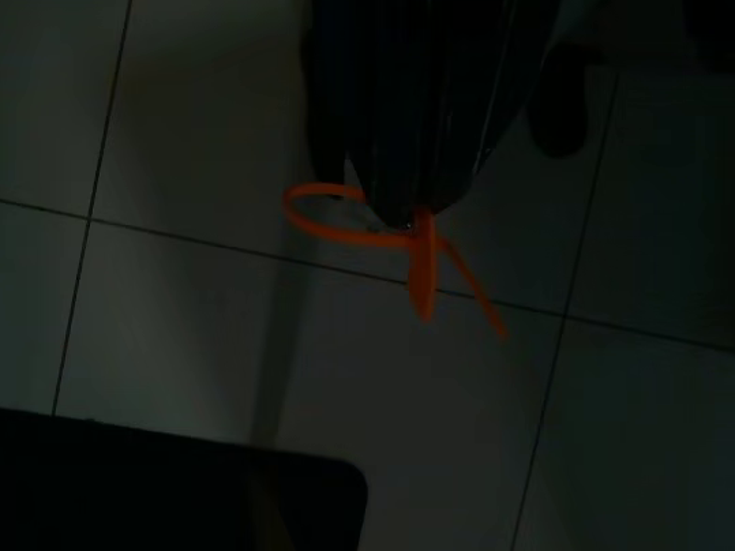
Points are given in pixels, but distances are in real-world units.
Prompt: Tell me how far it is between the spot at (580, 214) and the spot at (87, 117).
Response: About 61.0 cm

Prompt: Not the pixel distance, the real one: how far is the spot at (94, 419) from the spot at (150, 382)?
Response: About 8.3 cm

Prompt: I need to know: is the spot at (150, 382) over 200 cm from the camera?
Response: No

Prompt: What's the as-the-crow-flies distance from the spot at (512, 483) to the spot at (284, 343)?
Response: About 35.6 cm

